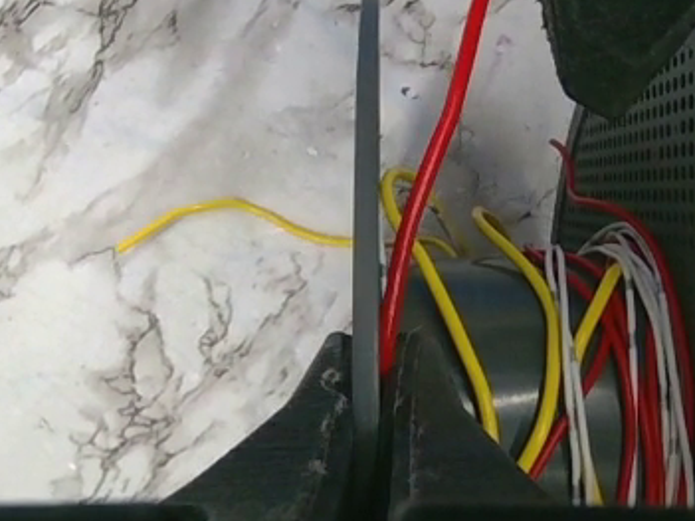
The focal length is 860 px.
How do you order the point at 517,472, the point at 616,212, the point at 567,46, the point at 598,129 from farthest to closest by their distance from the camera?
the point at 598,129 > the point at 616,212 > the point at 567,46 > the point at 517,472

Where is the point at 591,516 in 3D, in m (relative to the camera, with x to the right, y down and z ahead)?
(0.010, 0.010, 0.033)

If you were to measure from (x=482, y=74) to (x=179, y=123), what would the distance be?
0.109 metres

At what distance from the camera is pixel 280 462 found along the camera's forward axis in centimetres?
9.0

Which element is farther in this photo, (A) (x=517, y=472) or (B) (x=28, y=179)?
(B) (x=28, y=179)

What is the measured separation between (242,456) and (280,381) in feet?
0.725

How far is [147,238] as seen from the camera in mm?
314

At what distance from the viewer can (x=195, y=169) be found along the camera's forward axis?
0.312 meters

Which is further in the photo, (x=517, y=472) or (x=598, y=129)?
(x=598, y=129)

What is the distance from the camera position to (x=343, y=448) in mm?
94

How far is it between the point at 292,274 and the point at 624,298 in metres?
0.162

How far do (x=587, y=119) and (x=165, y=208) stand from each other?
156 mm

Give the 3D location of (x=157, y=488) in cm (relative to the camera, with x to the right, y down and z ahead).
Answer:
(-6.8, 8.2, 31.9)

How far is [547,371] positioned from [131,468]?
0.202 m

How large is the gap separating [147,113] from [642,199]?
192mm

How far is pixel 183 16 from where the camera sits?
309mm

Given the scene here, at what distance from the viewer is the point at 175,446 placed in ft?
1.041

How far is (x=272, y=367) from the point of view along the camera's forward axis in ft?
1.025

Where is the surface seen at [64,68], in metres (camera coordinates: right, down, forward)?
(-0.100, -0.069, 0.314)

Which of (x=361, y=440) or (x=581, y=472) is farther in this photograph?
(x=581, y=472)

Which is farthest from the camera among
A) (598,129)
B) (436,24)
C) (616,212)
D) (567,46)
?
(436,24)

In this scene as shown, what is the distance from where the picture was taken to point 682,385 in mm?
156

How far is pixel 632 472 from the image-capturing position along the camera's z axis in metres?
0.156
